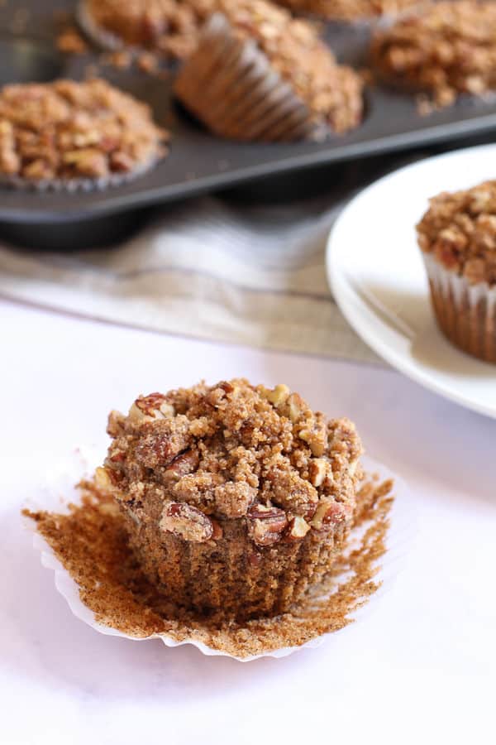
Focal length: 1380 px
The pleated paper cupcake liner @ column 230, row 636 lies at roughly 38 centimeters from the camera.
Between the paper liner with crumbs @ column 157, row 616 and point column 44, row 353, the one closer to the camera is the paper liner with crumbs @ column 157, row 616.
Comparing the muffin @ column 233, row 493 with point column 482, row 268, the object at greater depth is point column 482, row 268.
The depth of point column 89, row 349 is 52 centimeters.
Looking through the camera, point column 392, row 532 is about 41 centimeters away.
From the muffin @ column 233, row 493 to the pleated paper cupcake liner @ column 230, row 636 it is 4 centimeters.
